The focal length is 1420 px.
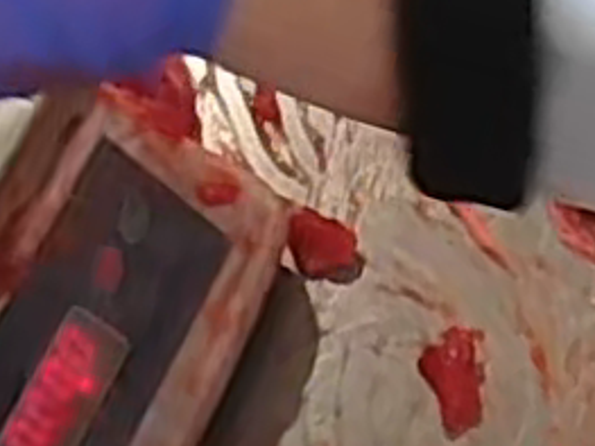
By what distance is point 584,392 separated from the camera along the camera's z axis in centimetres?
58.3

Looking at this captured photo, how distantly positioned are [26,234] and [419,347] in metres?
0.177

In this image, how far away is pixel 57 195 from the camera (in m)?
0.521

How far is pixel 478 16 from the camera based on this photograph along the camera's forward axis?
344 mm

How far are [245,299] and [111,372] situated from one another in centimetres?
6.4

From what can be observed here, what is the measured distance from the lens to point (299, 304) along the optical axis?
627 millimetres

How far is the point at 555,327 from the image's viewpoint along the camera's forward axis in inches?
23.49

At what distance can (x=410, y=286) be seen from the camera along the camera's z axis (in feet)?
2.014

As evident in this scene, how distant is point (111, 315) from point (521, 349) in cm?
17.4

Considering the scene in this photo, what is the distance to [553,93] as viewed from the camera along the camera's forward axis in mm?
348

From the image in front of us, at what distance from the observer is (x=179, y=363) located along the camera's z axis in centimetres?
55.7

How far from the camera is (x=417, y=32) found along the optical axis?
346mm

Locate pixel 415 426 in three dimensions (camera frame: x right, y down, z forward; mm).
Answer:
(49, 85, 588)

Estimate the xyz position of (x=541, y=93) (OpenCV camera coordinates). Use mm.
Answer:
(61, -32, 348)

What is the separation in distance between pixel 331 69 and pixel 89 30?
60 millimetres

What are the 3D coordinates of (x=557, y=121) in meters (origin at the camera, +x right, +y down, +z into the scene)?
(0.065, -0.026, 0.351)

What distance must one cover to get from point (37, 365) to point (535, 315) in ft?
0.684
